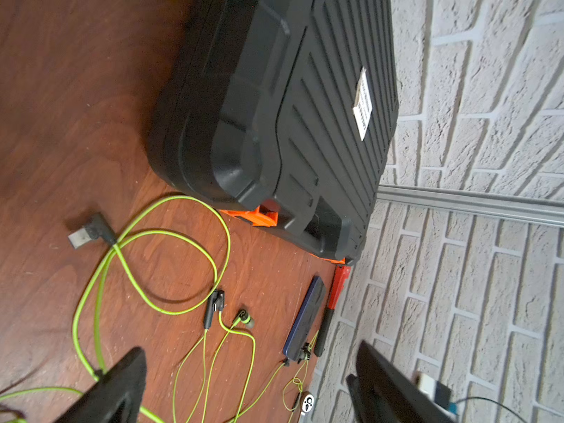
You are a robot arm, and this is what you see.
1. In the direction the gripper is pointing, how far off is the large black ribbed case located at (254, 140)? Reply in plain English.
To be level with the large black ribbed case located at (254, 140), the gripper must still advance 2.6 inches.
2. Does the TCP fall short of the plug located at (97, 230) after 1 inch along its heading?
Yes
3. Work out how far left or right the plug located at (97, 230) is from the claw. Reply in plain English.
To line the gripper up with the plug located at (97, 230), it needs to move 3.6 inches to the left.
4. Which way and how far, horizontally and vertically, to line the fingers up with the large black ribbed case located at (254, 140)? Reply in plain English.
Getting the TCP in line with the large black ribbed case located at (254, 140) takes 0.0 inches to the right and 2.6 inches up.
